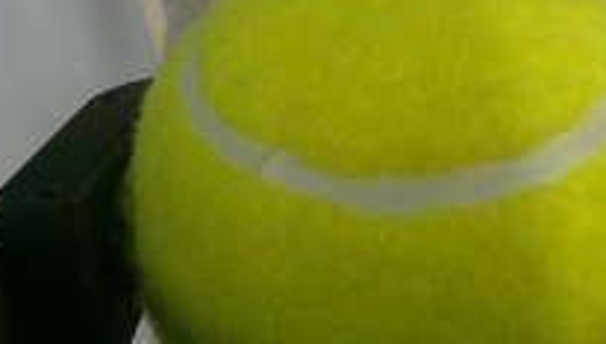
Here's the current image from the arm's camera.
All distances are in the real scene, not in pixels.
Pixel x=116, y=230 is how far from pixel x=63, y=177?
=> 10 mm
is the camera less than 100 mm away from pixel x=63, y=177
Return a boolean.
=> true
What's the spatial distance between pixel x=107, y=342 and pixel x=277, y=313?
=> 32 mm
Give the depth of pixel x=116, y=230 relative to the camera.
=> 85 mm
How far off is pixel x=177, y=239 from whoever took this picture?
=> 69 mm
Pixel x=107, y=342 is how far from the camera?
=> 83 mm
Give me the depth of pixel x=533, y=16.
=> 65 mm
